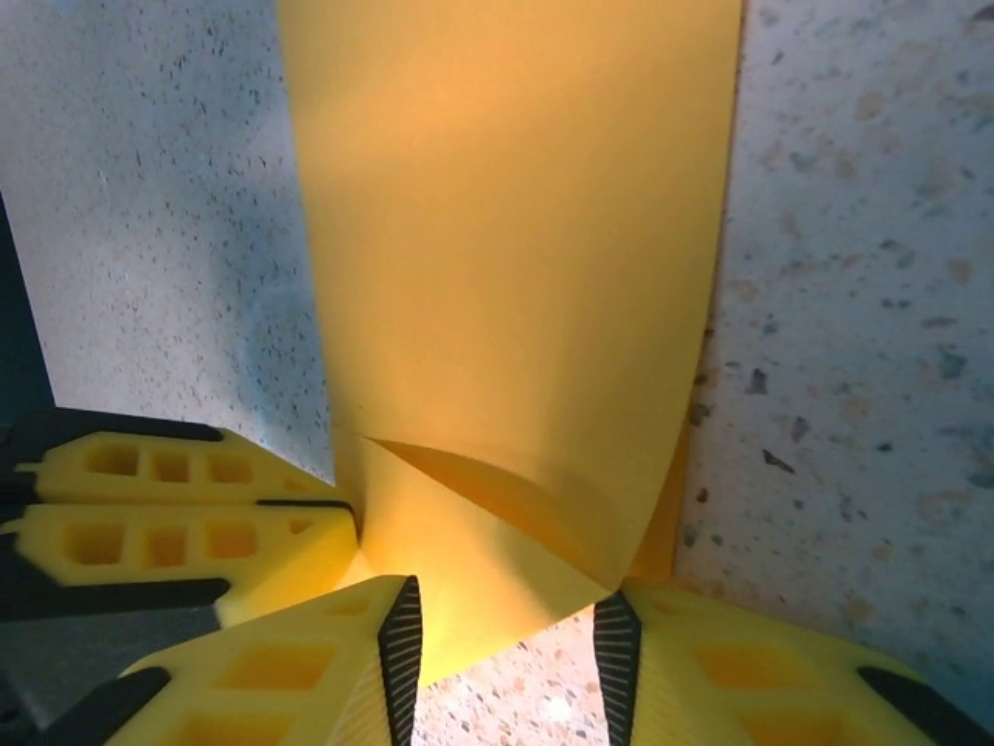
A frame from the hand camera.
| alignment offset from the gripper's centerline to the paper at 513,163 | right: 1 mm, up: 60 mm |
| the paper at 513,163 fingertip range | 68 mm |
